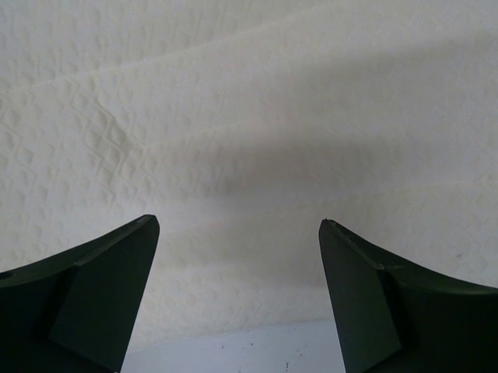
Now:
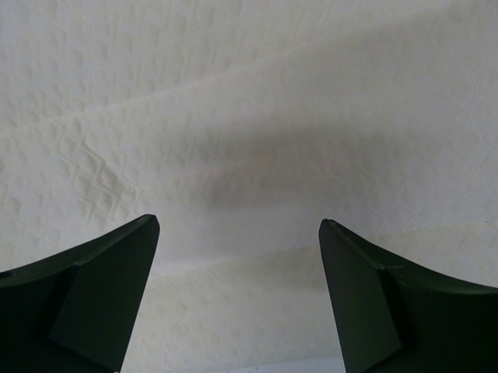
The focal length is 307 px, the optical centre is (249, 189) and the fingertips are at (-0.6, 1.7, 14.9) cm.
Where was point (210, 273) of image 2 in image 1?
[210, 230]
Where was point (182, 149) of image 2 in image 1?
[189, 108]
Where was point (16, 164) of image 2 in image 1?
[31, 116]
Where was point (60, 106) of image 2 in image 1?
[76, 63]
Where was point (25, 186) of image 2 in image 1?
[38, 137]
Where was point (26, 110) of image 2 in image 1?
[44, 67]
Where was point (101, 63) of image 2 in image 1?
[117, 21]
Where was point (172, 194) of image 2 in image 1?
[177, 152]
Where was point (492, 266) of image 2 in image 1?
[478, 222]
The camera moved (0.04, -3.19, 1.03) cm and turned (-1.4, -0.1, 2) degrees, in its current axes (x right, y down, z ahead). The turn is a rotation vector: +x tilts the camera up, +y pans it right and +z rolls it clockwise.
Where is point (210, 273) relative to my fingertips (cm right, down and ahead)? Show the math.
In image 1: (210, 230)
Lens distortion: small
With the camera's turn undone = (210, 230) rotated by (1.4, 0.1, -2) degrees = (212, 224)
Shift in y = 224 - 273 = -49 px
Pixels from centre = 224 - 189 = 35 px
Depth = (focal length × move down - pixels from centre × move ahead) / shift = (307 × (-3.19) - 35 × 1.03) / (-49) = (-979.33 - 36.05) / (-49) = -1015.38 / (-49) = 20.7 cm
Right of the camera = (x - centre x) × depth / focal length = (210 - 249) × 20.7 / 307 = -2.6 cm
Down from the camera = (y - centre y) × depth / focal length = (273 - 189) × 20.7 / 307 = 5.7 cm
From the fingertips = (right, down, depth) - fingertips = (-2.6, 5.7, 20.7) - (-0.6, 1.7, 14.9) = (-2.0, 4.0, 5.8) cm
Would the fingertips close on that exact spot? no
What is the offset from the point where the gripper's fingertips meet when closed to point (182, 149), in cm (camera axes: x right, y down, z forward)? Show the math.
In image 1: (189, 108)
Lens distortion: small
With the camera's turn undone = (189, 108) rotated by (1.4, 0.1, -2) degrees = (186, 102)
Shift in y = 102 - 149 = -47 px
Pixels from centre = 102 - 189 = -87 px
Depth = (focal length × move down - pixels from centre × move ahead) / shift = (307 × (-3.19) - (-87) × 1.03) / (-47) = (-979.33 - (-89.61)) / (-47) = -889.72 / (-47) = 18.9 cm
Right of the camera = (x - centre x) × depth / focal length = (182 - 249) × 18.9 / 307 = -4.1 cm
Down from the camera = (y - centre y) × depth / focal length = (149 - 189) × 18.9 / 307 = -2.5 cm
From the fingertips = (right, down, depth) - fingertips = (-4.1, -2.5, 18.9) - (-0.6, 1.7, 14.9) = (-3.5, -4.2, 4.0) cm
Would the fingertips close on that exact spot? no
